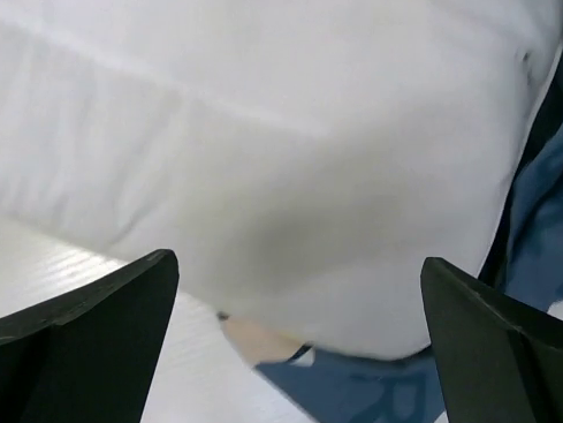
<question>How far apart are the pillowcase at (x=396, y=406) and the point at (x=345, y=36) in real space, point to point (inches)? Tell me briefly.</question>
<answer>Somewhere around 9.3 inches.</answer>
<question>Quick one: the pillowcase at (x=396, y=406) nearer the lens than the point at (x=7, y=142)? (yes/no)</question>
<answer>No.</answer>
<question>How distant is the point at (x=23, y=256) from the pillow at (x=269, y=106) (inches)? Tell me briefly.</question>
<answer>Around 7.8 inches, point to point.</answer>
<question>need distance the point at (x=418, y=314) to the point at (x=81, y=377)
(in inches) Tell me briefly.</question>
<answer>I get 6.7 inches.</answer>
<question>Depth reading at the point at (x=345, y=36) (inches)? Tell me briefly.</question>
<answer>The point at (x=345, y=36) sits about 8.1 inches away.</answer>
